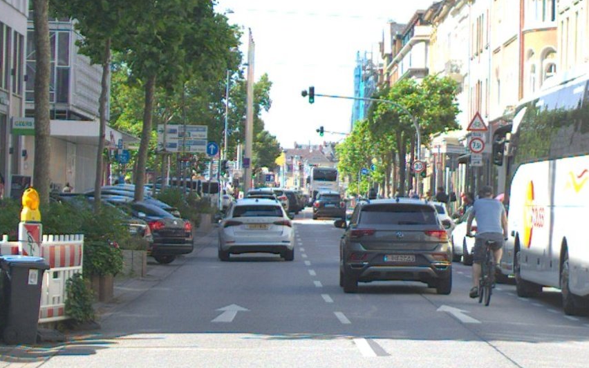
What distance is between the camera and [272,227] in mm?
55401

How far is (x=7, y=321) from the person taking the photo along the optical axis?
2358 centimetres

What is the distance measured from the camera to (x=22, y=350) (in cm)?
2338

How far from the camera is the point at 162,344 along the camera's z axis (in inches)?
957

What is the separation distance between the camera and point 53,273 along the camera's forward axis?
25196 millimetres

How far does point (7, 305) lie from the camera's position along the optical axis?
83.6ft
